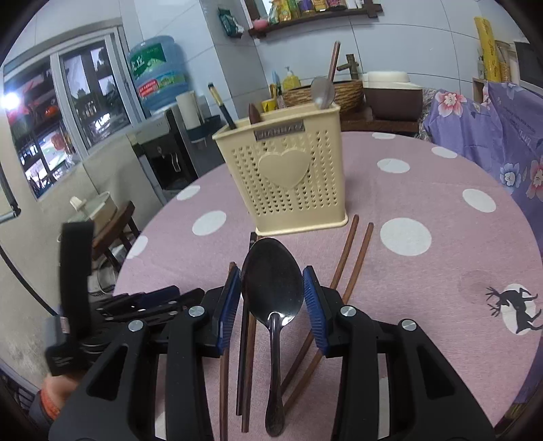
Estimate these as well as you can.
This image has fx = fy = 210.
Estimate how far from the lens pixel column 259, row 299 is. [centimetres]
Looks like 10.6 centimetres.
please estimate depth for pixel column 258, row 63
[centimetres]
It's roughly 100.3 centimetres from the lens.
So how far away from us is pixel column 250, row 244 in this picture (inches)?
It's 11.3 inches away.
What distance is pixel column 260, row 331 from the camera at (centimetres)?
Depth: 18.5 centimetres.
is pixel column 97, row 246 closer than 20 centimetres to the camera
no
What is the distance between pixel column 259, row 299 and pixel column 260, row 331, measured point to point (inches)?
Around 4.1 inches, point to point.
